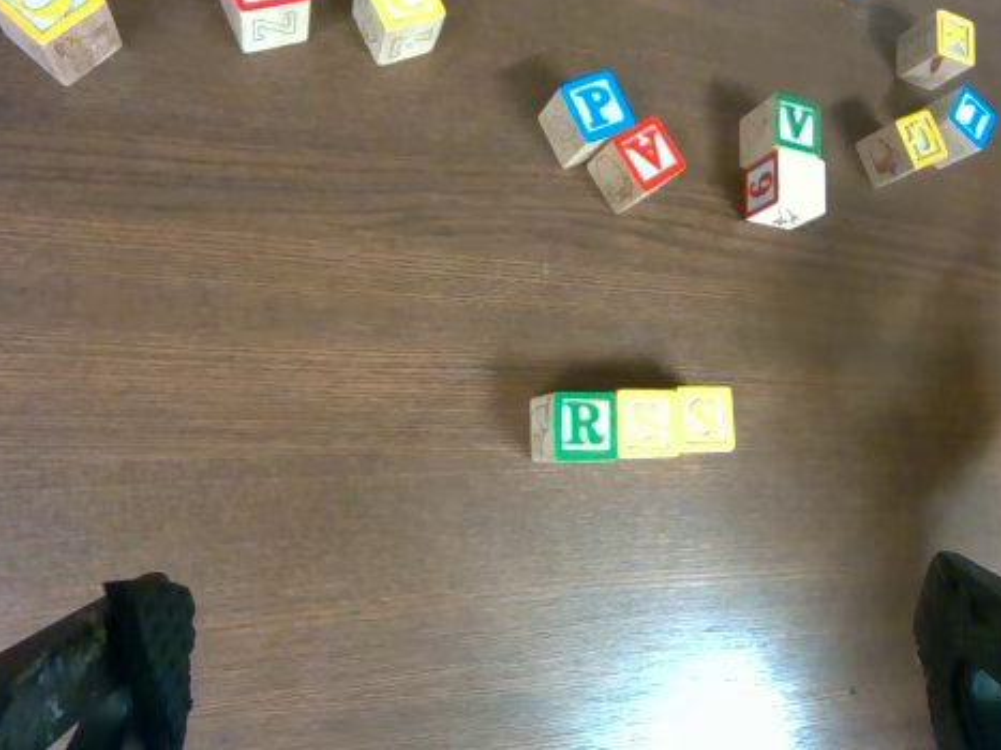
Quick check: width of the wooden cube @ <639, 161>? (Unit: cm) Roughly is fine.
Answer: 4 cm
